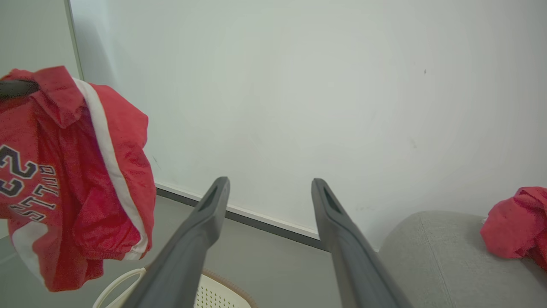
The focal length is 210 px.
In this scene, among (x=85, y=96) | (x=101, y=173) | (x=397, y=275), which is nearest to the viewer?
(x=85, y=96)

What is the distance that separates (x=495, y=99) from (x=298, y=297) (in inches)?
27.13

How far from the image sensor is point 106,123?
200 mm

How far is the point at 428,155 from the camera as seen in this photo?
514 mm

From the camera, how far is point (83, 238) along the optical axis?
0.221 metres

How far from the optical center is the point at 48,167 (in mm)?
192

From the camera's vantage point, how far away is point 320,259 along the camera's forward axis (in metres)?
0.715

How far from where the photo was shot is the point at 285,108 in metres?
0.604

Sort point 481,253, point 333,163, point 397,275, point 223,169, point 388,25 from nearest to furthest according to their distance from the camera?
point 481,253 < point 397,275 < point 388,25 < point 333,163 < point 223,169

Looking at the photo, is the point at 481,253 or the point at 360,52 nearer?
the point at 481,253

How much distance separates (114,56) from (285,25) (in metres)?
0.678

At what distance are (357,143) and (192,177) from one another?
644mm

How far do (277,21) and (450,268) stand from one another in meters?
0.630

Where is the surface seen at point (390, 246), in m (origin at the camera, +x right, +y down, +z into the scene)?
(0.259, 0.164, 0.441)

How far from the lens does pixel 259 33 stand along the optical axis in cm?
54.8

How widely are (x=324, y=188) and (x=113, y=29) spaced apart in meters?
1.002

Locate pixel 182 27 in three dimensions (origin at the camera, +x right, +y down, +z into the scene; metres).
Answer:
(-0.273, -0.438, 0.619)

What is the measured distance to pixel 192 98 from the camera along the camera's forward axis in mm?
707

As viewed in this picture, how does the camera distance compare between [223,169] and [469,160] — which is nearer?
[469,160]

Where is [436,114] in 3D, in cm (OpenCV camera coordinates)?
(39.2, -13.4, 47.5)

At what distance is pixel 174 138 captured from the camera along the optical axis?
81.1 centimetres

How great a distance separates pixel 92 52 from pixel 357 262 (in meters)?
1.159

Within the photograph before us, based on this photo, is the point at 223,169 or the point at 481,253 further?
the point at 223,169
